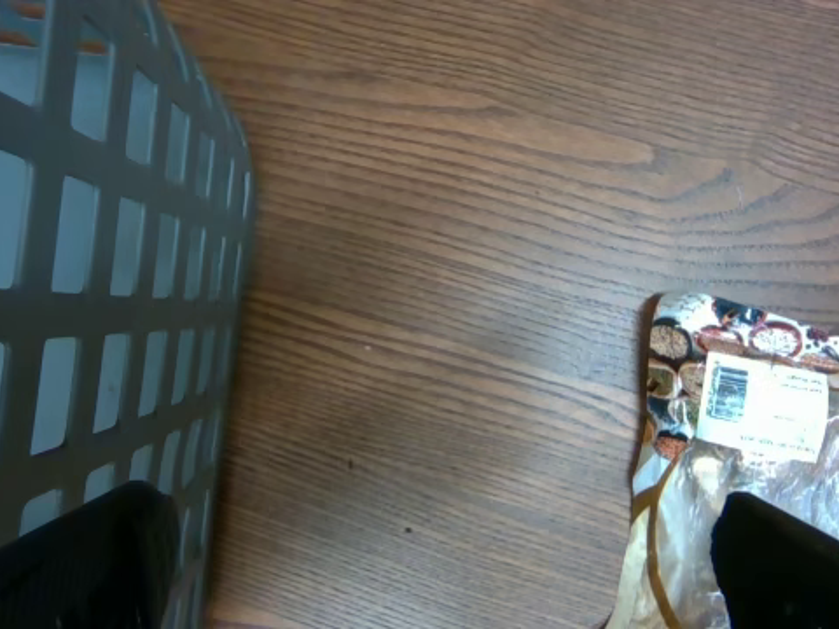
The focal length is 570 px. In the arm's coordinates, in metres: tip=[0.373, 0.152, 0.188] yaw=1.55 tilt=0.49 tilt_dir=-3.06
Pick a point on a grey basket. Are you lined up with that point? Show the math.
Grey basket: at (65, 182)
Where the gripper would land: (457, 395)
Offset right in the image: about -0.083 m
Offset up in the image: about 0.063 m
Image right, in the arm's axes = (cos(yaw), sin(yaw)) = (cos(1.55), sin(1.55)) = (0.021, 1.000)
Image up, in the arm's axes = (-sin(yaw), cos(yaw)) = (-1.000, 0.021)
Move = offset right * image right + offset up * image up = -0.083 * (0.021, 1.000) + 0.063 * (-1.000, 0.021) = (-0.065, -0.082) m
Goal = tip + move = (0.373, 0.152) + (-0.065, -0.082) = (0.308, 0.070) m
Distance to move = sqrt((-0.065)^2 + (-0.082)^2) = 0.105 m
Lined up (within 0.02 m)? 0.105 >= 0.02, so no
